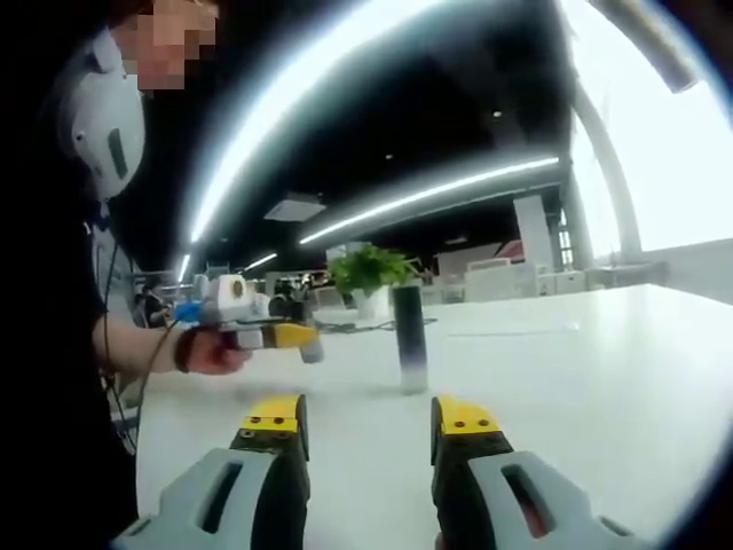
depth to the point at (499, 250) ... 4837 millimetres
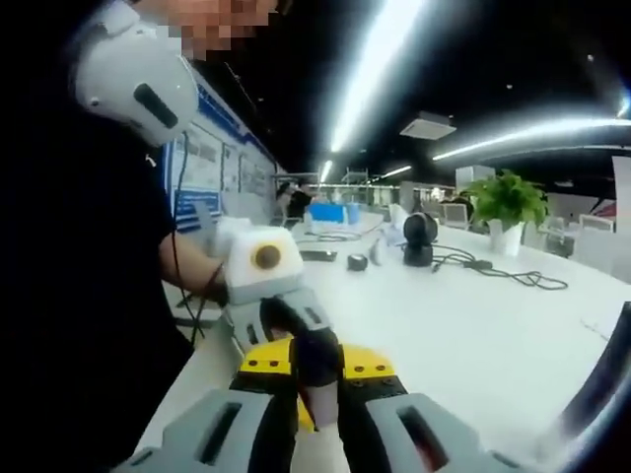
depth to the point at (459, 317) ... 245 millimetres
